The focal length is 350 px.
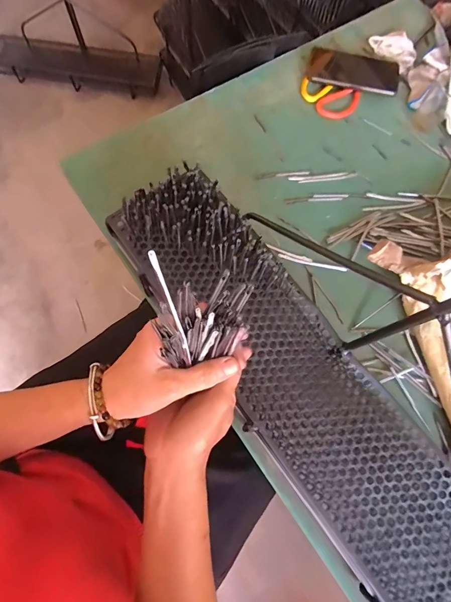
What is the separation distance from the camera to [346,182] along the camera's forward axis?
582 mm

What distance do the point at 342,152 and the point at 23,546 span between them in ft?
2.149

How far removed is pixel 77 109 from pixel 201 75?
98.3 cm

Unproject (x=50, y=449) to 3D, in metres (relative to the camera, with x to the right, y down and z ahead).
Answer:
(-0.205, 0.175, 0.412)

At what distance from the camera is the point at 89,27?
1311 mm

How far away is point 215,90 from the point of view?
24.23 inches

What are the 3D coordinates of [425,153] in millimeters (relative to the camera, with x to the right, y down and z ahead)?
(351, -258, 613)

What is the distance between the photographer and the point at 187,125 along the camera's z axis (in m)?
0.585

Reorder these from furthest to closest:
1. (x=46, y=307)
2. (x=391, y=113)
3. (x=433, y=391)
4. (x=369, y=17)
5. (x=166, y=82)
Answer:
(x=166, y=82)
(x=46, y=307)
(x=369, y=17)
(x=391, y=113)
(x=433, y=391)

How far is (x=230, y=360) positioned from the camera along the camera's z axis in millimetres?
284

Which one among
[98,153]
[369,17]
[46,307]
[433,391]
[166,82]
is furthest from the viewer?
[166,82]

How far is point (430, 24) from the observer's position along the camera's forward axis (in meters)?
0.702

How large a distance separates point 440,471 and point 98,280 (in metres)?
0.982

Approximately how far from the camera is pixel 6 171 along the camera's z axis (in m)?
1.373

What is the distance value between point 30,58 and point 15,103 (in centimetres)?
17.5

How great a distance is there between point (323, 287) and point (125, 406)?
0.342 meters

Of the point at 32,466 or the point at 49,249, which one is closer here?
the point at 32,466

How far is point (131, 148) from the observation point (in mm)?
550

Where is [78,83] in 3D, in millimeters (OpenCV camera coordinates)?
(-557, -821, 1324)

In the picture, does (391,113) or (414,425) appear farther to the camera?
(391,113)

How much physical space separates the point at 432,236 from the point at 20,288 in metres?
1.079

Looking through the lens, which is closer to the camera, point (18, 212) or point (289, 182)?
point (289, 182)

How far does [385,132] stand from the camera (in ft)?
2.041
